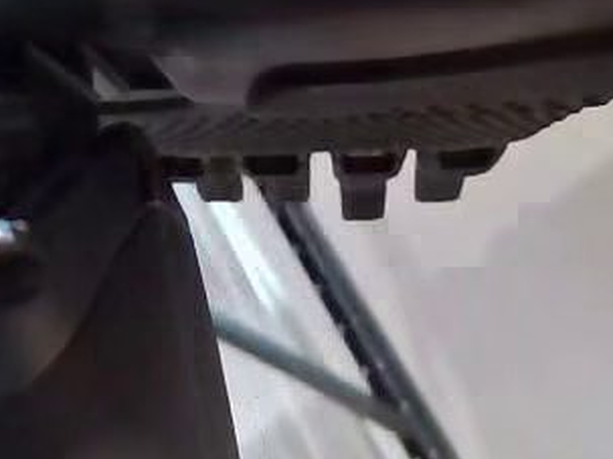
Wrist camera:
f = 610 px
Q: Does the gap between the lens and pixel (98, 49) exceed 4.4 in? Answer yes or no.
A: no
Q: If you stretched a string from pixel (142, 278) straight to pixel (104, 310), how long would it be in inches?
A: 0.3
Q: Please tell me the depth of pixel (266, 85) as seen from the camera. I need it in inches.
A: 2.6
